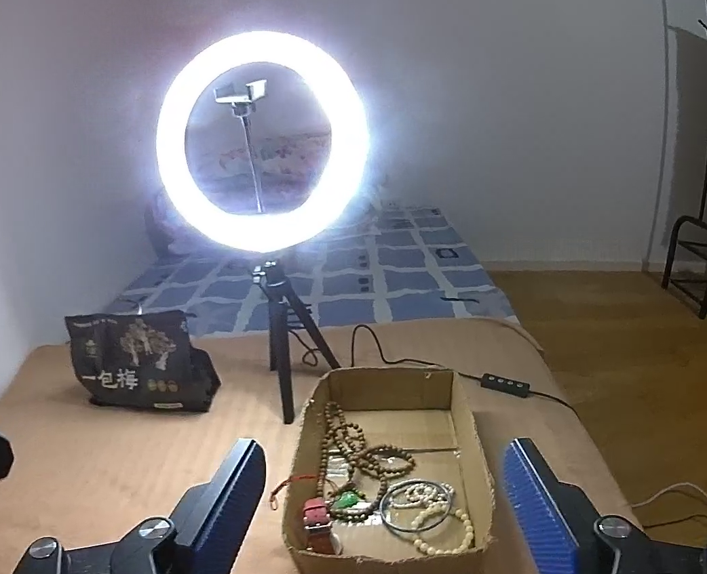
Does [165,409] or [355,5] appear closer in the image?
[165,409]

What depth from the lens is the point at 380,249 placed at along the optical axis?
1198mm

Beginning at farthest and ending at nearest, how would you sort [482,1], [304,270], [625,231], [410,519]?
[625,231]
[482,1]
[304,270]
[410,519]

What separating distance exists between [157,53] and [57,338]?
1058 mm

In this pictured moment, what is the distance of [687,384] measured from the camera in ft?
3.117

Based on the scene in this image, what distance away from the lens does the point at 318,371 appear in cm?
62.2

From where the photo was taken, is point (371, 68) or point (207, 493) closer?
point (207, 493)

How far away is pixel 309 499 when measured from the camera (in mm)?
365

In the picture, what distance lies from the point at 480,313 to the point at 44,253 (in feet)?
3.161

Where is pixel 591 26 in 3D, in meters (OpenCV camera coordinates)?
(1.017, -1.212, 1.374)

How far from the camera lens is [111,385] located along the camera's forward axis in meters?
0.542

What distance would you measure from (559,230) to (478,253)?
0.418 m

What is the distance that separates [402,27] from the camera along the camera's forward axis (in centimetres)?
145.5

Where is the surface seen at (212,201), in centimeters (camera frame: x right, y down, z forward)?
(-17.3, -10.7, 48.7)

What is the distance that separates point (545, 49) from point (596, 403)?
1450mm

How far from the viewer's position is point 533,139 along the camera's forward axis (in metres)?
1.619

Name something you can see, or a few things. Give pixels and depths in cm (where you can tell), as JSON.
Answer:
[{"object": "cream bead bracelet", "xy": [450, 532]}, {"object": "shallow cardboard box", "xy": [471, 427], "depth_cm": 39.9}, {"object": "black printed bag", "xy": [138, 369], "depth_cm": 53.5}, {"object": "green pendant", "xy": [349, 501], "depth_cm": 38.0}, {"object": "black tripod", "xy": [284, 352], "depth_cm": 52.8}, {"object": "red-strap watch", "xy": [317, 518], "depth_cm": 30.1}]

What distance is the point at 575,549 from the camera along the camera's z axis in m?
0.063
